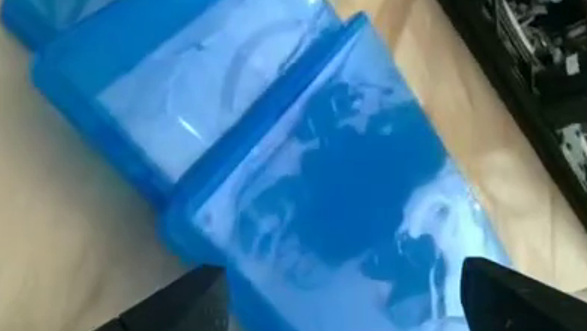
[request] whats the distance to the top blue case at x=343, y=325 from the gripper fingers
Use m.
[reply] 0.049 m
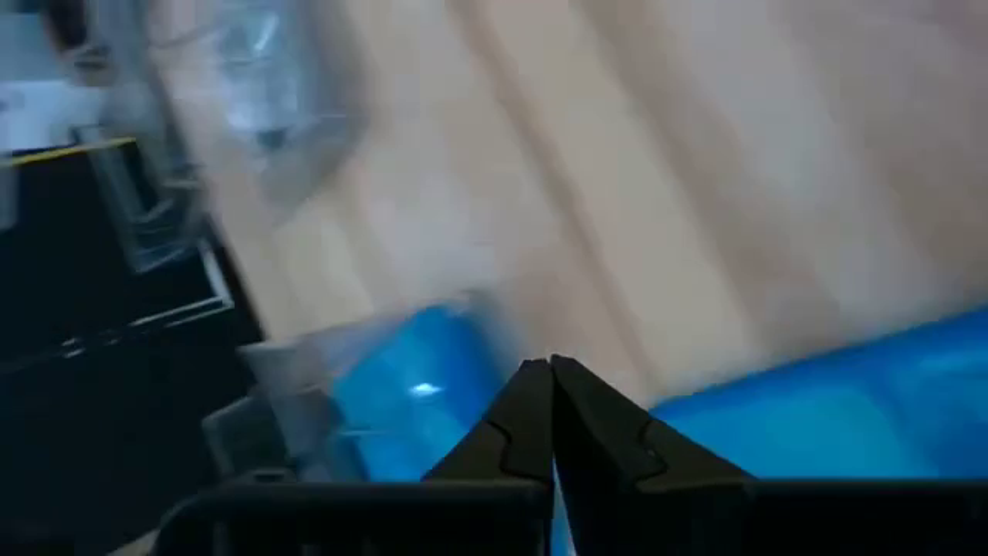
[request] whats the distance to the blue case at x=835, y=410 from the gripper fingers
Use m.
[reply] 0.079 m
